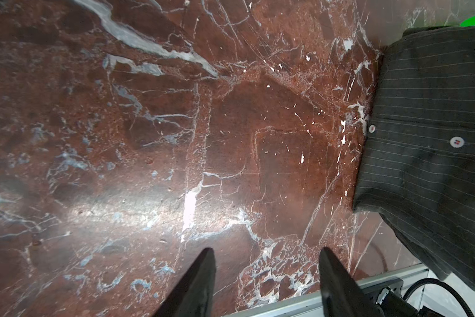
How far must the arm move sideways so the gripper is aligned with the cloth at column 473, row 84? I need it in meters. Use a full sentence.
Compared with the fingertips, the cloth at column 473, row 84 sits off to the side by 0.238 meters to the right.
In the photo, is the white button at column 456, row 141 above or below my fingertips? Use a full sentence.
The white button at column 456, row 141 appears above the fingertips in the photo.
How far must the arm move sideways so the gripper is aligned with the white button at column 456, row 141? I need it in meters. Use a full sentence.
Compared with the fingertips, the white button at column 456, row 141 sits off to the side by 0.227 meters to the right.
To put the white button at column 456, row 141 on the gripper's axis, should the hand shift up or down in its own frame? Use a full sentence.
For pointing at the white button at column 456, row 141, the required vertical shift in gripper coordinates is down.
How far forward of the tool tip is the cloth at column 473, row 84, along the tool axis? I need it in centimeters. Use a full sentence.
The gripper's remaining advance to be level with the cloth at column 473, row 84 is 17.6 centimeters.
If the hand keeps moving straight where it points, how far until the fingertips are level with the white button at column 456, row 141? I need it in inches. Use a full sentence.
The forward offset of the white button at column 456, row 141 from the gripper's fingertips along the gripper's pointing direction is 6.2 inches.
